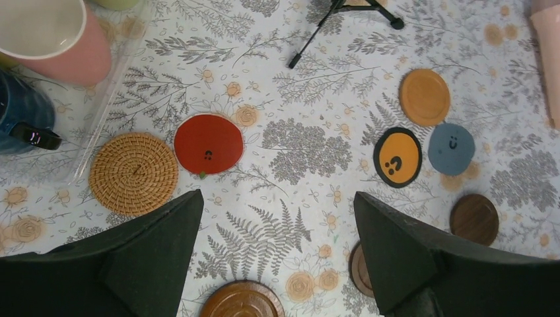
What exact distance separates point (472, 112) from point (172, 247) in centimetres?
51.9

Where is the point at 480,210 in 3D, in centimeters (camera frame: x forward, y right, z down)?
(44.7, 31.7, 7.7)

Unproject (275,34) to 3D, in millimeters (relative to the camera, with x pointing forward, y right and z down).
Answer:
(396, -8, -179)

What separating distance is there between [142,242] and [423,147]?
1.452ft

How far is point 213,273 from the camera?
0.355 m

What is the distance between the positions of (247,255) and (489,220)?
38.5cm

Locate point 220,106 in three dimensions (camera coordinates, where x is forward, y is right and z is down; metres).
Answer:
(0.371, -0.080, -0.072)

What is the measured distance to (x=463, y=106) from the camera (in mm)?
461

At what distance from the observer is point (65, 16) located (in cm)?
28.0

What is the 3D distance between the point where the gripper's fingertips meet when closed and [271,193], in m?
0.231

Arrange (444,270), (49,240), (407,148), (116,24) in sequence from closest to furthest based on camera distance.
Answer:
1. (444,270)
2. (49,240)
3. (116,24)
4. (407,148)

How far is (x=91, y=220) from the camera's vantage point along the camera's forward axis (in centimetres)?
32.8

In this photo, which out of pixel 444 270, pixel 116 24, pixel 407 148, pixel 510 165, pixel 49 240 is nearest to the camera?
pixel 444 270

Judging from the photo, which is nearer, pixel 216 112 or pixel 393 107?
pixel 216 112

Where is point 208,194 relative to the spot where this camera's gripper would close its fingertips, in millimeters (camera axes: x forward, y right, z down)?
(211, -90, 23)

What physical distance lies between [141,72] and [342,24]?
0.289 m

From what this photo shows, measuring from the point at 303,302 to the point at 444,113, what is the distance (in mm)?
355

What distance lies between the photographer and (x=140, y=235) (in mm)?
85

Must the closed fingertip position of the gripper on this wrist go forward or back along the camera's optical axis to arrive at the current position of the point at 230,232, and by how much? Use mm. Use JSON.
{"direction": "forward", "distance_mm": 214}

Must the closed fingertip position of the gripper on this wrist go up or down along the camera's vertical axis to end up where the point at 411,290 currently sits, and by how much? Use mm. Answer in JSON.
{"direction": "down", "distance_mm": 20}

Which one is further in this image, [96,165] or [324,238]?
[324,238]

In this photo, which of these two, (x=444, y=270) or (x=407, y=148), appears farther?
(x=407, y=148)

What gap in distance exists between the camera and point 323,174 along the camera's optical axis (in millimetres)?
397

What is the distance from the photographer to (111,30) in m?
0.347

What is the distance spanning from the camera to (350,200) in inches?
15.90

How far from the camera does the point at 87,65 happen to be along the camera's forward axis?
282 mm

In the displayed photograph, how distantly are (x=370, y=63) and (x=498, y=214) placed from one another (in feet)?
1.071
